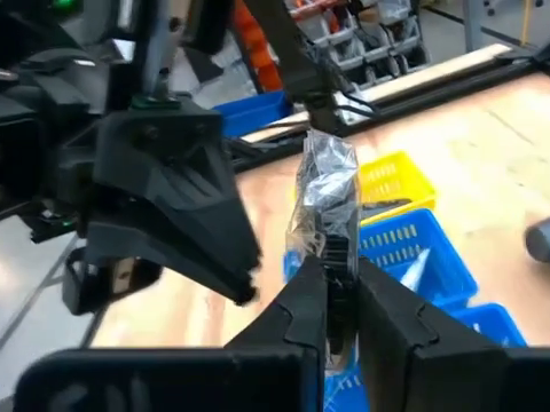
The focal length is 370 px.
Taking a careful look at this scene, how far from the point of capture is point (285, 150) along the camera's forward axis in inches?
26.57

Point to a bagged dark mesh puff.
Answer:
(324, 190)

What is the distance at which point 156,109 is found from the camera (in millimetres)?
157

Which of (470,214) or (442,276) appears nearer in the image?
(442,276)

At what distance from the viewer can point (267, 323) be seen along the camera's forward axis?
0.066 metres

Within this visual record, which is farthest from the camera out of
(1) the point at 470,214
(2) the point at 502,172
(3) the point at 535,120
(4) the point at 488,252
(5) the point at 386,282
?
(3) the point at 535,120

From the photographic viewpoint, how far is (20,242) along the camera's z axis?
3.104 metres

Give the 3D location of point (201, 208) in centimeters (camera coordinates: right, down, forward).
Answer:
(-2.9, 0.1, 15.1)

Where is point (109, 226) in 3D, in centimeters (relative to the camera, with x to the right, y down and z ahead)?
(-7.1, 0.9, 16.5)

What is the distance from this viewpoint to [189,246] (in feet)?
0.532

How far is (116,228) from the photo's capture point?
6.49 inches

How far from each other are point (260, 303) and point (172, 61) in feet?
1.040

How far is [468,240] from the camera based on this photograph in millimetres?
375

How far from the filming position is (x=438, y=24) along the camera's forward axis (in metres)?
3.402

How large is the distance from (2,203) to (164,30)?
96 mm

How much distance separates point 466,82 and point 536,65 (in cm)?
10.8

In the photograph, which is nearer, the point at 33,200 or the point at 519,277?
the point at 33,200

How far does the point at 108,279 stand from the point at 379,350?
0.179m
